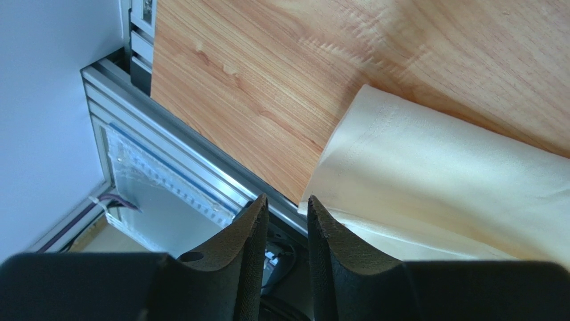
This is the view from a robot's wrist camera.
the cream cloth at 444,191 less than 200 millimetres from the end effector fingertips
yes
